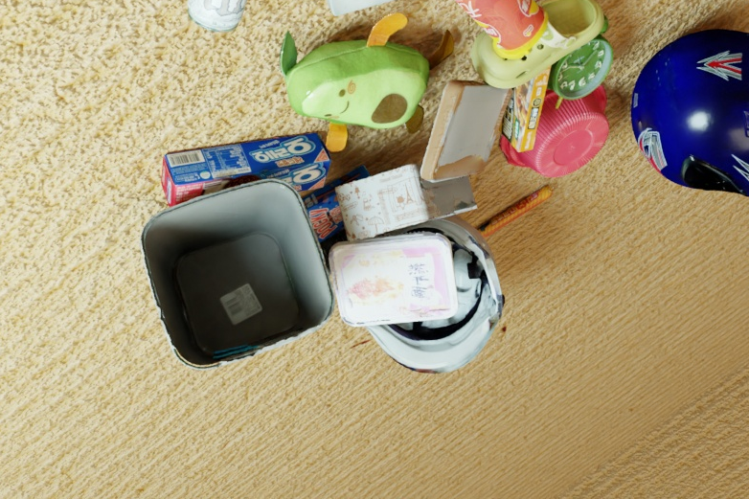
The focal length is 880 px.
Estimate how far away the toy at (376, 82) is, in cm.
108.7
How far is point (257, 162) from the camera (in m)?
1.093
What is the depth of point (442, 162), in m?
1.109
